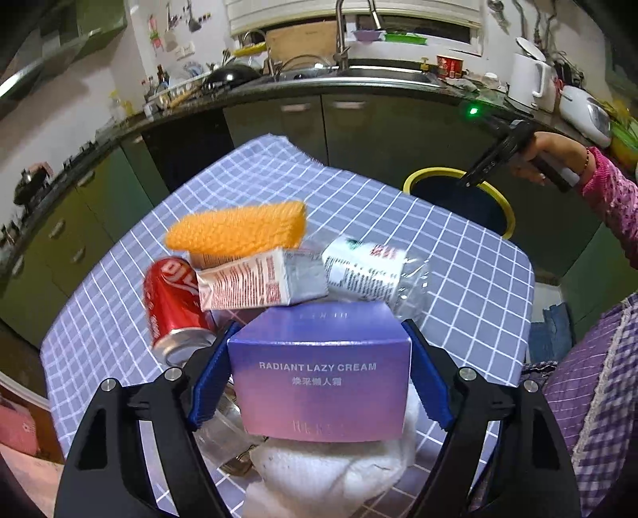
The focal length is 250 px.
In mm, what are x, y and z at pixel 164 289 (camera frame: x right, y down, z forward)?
(-143, 26, 198)

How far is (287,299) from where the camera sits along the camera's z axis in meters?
0.156

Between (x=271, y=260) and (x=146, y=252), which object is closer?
(x=271, y=260)

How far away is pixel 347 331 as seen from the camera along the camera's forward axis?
0.106 m

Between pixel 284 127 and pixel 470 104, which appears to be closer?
pixel 470 104

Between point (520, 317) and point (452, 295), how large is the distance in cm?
9.4

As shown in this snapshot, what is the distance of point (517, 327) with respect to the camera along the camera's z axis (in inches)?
7.66

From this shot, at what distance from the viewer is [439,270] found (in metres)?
0.256

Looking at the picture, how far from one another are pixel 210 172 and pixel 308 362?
0.442m

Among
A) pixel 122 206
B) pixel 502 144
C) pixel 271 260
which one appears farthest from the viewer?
pixel 122 206

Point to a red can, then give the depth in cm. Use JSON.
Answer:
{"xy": [170, 303], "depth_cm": 19.1}

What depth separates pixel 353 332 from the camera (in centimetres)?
10.6

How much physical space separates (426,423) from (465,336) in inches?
3.71

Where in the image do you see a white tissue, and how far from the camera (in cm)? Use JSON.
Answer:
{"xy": [331, 470], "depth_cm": 11.4}

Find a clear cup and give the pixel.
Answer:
[223,438]

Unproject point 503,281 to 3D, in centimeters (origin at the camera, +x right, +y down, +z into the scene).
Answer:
(22.7, 2.3, 23.2)

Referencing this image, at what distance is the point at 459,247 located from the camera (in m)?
0.273

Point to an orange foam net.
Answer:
[239,229]

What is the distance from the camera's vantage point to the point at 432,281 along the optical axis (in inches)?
9.80

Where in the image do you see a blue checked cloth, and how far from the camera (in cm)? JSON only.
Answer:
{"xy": [459, 279], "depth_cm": 24.5}

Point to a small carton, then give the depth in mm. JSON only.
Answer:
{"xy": [259, 285], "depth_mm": 171}

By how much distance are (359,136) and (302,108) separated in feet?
0.725

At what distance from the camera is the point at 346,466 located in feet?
0.394
